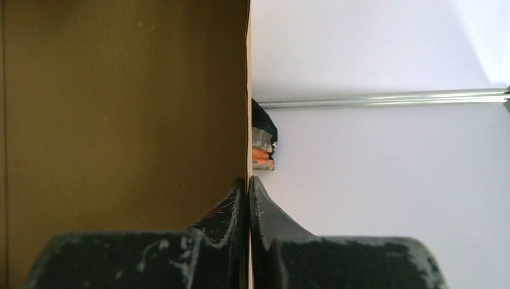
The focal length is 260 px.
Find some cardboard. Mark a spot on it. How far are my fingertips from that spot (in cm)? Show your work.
Where the fingertips would meet: at (248, 182), depth ≈ 14.9 cm
Cardboard: at (126, 132), depth ≈ 18.5 cm
Ahead = object depth − fingertip depth = 18.5 − 14.9 = 3.6 cm
Right of the fingertips ≈ -8.8 cm
Down from the fingertips ≈ -3.1 cm
Distance = √(ahead² + right² + down²) = √(3.6² + (-8.8)² + (-3.1)²) = 10.0 cm
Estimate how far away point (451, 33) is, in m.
0.652
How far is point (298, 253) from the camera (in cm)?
3.2
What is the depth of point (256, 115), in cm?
82.4
